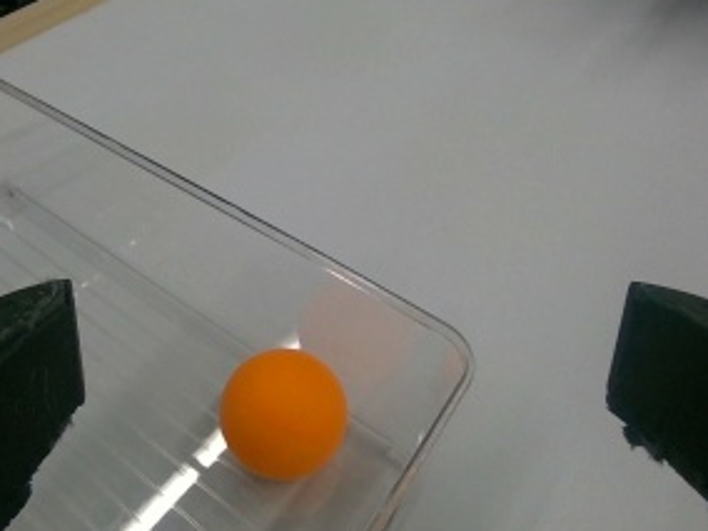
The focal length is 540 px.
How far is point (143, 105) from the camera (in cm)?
33.5
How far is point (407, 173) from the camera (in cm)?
28.8
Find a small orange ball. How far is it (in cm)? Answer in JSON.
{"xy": [282, 405], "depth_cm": 16.2}
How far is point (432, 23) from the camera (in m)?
0.389
